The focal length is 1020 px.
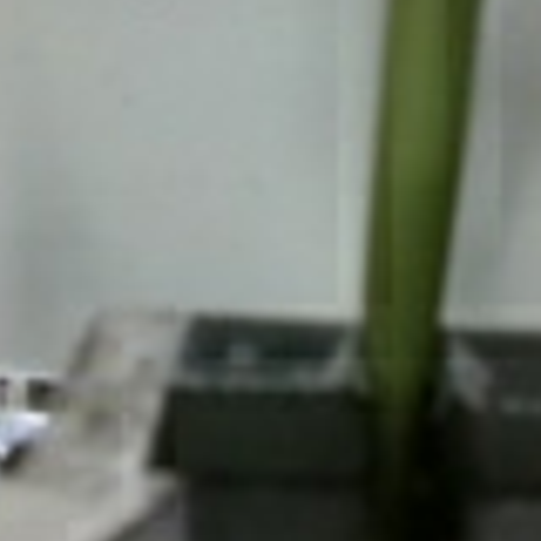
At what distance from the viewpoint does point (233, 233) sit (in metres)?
0.33

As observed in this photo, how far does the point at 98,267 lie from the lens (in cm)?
34.2

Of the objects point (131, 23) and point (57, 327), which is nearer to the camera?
point (131, 23)

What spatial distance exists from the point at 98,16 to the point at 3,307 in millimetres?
108

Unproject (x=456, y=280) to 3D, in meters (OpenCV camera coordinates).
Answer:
(0.061, 0.003, 0.332)

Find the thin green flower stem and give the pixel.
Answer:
(422, 158)

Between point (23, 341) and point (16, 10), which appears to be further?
point (23, 341)

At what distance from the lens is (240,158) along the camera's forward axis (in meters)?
0.32

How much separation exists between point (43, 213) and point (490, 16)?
0.15 metres

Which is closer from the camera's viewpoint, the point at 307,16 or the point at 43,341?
the point at 307,16

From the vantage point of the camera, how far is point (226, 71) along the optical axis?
305 mm

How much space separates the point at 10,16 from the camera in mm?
302

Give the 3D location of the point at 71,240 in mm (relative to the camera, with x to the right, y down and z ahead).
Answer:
(-64, -10, 338)

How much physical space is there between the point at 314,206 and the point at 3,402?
0.27m

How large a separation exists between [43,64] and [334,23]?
8.7 centimetres

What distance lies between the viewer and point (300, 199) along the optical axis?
1.060 feet

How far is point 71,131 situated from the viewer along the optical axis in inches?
12.55

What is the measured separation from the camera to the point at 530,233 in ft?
1.05
